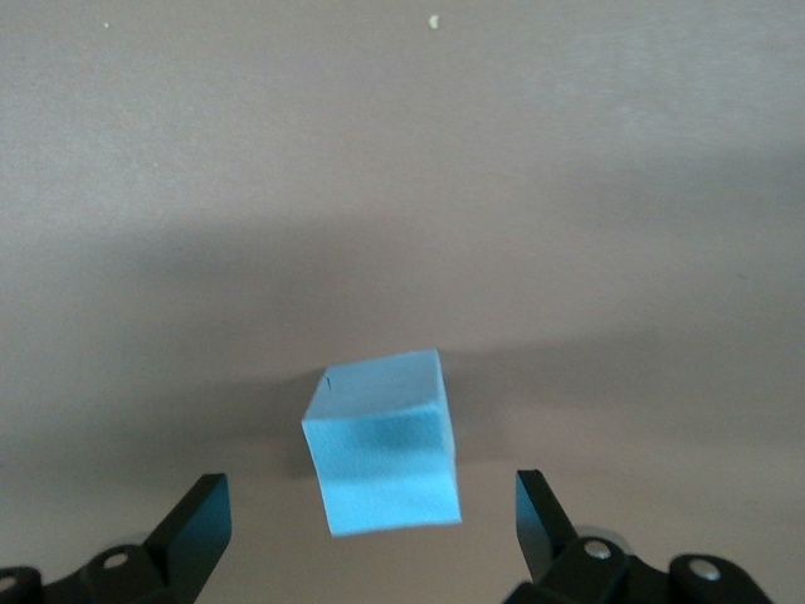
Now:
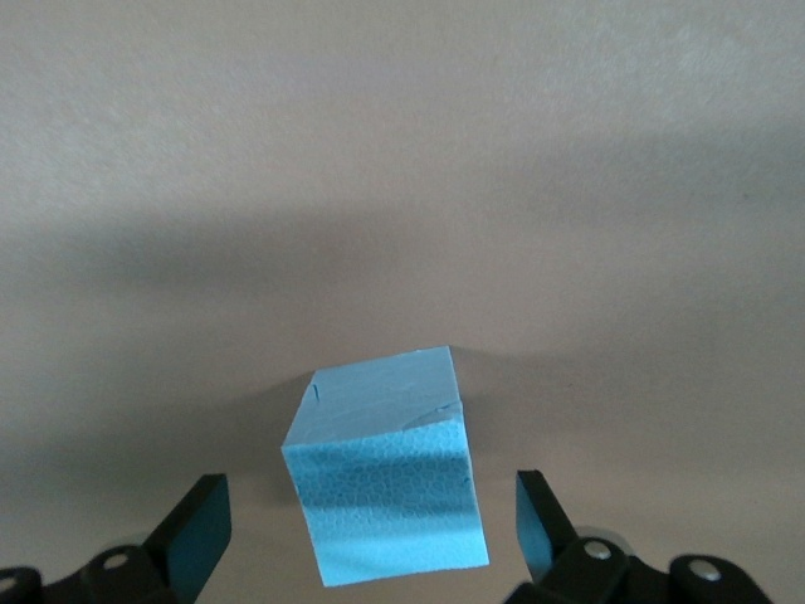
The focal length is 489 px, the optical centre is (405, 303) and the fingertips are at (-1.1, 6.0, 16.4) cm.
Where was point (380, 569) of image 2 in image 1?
[377, 523]
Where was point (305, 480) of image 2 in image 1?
[318, 447]
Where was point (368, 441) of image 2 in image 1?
[368, 419]
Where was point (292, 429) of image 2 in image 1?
[309, 409]
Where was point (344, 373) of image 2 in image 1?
[351, 368]
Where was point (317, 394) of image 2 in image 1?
[329, 384]
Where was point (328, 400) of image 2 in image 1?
[339, 389]
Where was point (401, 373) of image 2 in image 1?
[398, 369]
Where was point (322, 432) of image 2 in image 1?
[333, 411]
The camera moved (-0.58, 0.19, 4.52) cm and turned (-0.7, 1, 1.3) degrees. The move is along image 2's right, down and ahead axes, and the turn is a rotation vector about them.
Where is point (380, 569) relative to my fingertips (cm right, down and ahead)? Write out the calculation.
Match in image 1: (377, 523)
Lens distortion: small
Without the rotation = (377, 523) rotated by (0.7, -1, -1.3) degrees = (374, 517)
Parallax in y = 517 − 569 = -52 px
Pixels from centre = 517 − 303 = 214 px
Depth = (focal length × move down − pixels from centre × move ahead) / parallax = (489 × 0.19 − 214 × 4.52) / (-52) = (92.91 − 967.28) / (-52) = -874.37 / (-52) = 16.8 cm
Right of the camera = (x − centre x) × depth / focal length = (380 − 405) × 16.8 / 489 = -0.9 cm
Down from the camera = (y − centre y) × depth / focal length = (569 − 303) × 16.8 / 489 = 9.1 cm
From the fingertips = (right, down, depth) − fingertips = (-0.9, 9.1, 16.8) − (-1.1, 6.0, 16.4) = (0.2, 3.1, 0.4) cm
Would closing now pinch that exact spot? no
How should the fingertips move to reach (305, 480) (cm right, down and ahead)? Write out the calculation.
Match in image 1: (318, 447)
Lens distortion: small
Without the rotation = (318, 447) rotated by (0.7, -1, -1.3) degrees = (313, 443)
Parallax in y = 443 − 480 = -37 px
Pixels from centre = 443 − 303 = 140 px
Depth = (focal length × move down − pixels from centre × move ahead) / parallax = (489 × 0.19 − 140 × 4.52) / (-37) = (92.91 − 632.8) / (-37) = -539.89 / (-37) = 14.6 cm
Right of the camera = (x − centre x) × depth / focal length = (305 − 405) × 14.6 / 489 = -3.0 cm
Down from the camera = (y − centre y) × depth / focal length = (480 − 303) × 14.6 / 489 = 5.3 cm
From the fingertips = (right, down, depth) − fingertips = (-3.0, 5.3, 14.6) − (-1.1, 6.0, 16.4) = (-1.9, -0.7, -1.8) cm
Would closing now pinch that exact spot? yes
